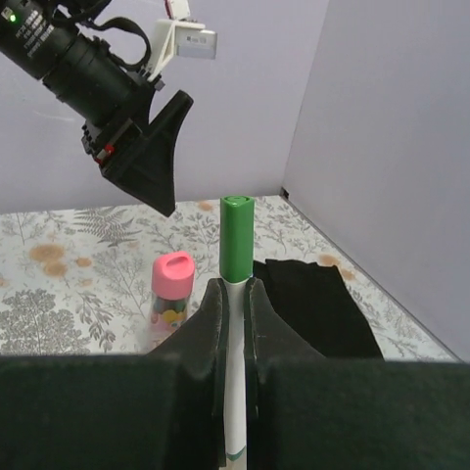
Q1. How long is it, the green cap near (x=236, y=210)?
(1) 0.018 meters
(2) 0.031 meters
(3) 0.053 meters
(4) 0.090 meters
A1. 2

